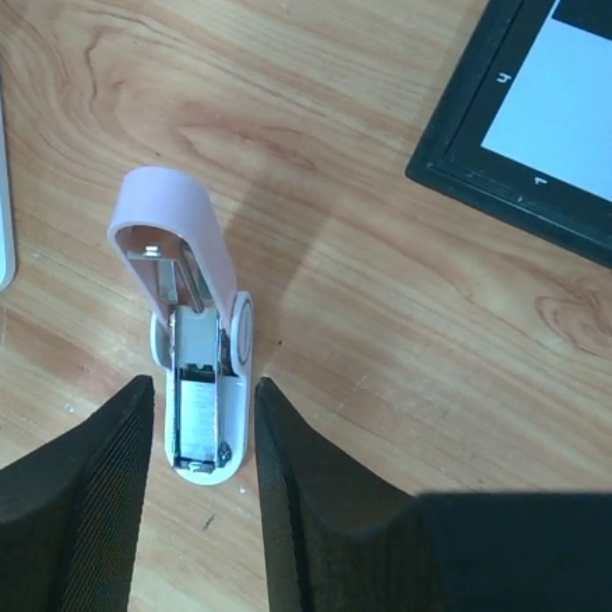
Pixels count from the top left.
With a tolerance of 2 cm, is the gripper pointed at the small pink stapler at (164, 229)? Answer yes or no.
No.
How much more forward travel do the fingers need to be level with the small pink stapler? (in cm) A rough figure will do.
Around 2 cm.
